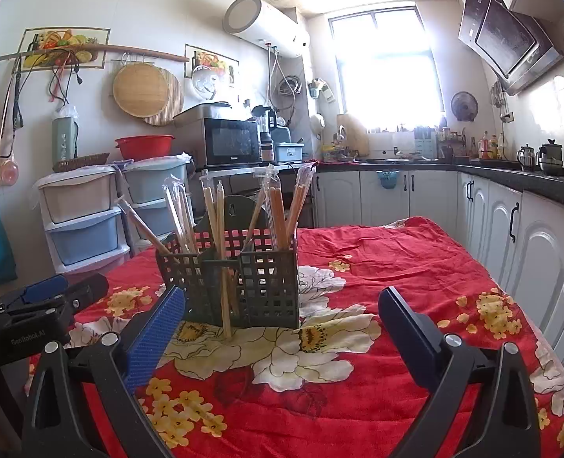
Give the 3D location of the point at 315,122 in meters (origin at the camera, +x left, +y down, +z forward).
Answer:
(-0.342, -1.083, 2.267)

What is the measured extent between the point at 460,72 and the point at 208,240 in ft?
8.905

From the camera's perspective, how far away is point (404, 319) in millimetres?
83

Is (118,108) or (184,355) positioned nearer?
(184,355)

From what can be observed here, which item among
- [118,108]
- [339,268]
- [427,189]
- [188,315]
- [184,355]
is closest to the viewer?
[184,355]

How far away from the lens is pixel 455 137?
1.696 meters

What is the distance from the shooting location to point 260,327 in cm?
27.2

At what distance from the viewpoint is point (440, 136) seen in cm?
179.0

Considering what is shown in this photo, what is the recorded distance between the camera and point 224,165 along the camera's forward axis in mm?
1218

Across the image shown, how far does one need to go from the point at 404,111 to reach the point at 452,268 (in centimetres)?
233.6

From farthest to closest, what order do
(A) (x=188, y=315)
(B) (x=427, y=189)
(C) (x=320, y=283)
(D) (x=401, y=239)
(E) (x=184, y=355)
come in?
1. (B) (x=427, y=189)
2. (D) (x=401, y=239)
3. (C) (x=320, y=283)
4. (A) (x=188, y=315)
5. (E) (x=184, y=355)

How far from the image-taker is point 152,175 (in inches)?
34.94

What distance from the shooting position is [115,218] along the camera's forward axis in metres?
0.808

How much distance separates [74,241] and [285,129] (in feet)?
6.068

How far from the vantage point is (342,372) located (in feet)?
0.650

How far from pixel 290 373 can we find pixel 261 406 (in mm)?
49

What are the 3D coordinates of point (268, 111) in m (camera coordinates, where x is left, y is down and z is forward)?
(0.098, -0.826, 1.556)

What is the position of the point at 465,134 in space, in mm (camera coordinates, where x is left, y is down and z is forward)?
(-1723, -871, 1639)

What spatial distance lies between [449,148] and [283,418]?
2.385m

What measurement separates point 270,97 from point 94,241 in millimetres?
2005

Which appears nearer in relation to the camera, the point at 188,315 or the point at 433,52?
the point at 188,315

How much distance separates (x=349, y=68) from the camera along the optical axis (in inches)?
86.97

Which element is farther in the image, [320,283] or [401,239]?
[401,239]
